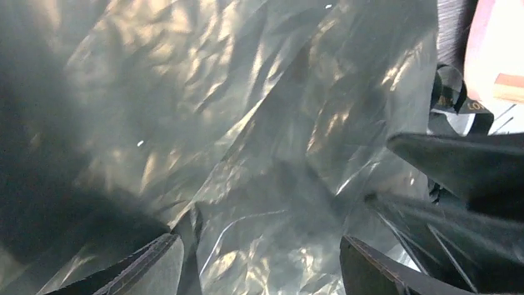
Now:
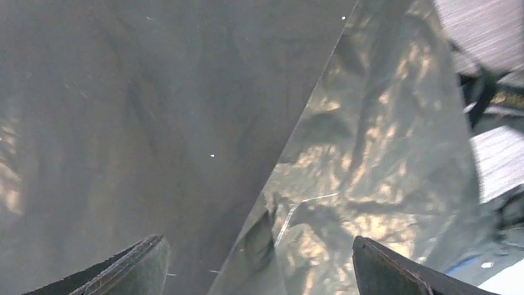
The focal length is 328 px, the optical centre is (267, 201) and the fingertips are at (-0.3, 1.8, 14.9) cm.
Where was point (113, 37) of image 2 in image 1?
out of view
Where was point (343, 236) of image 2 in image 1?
[290, 269]
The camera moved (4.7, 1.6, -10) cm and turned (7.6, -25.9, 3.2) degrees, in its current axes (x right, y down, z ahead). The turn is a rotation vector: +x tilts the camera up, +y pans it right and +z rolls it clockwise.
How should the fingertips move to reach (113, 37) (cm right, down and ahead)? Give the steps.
Same point in image 1: out of view, so can't triangulate
Depth by eye ≈ 21.0 cm
Right of the camera ≈ -10.0 cm
Down from the camera ≈ -10.7 cm
Offset = (right, down, depth) - fingertips = (-10.0, -10.7, 21.0) - (-0.3, 1.8, 14.9) = (-9.7, -12.5, 6.1) cm
Between the fingers? no
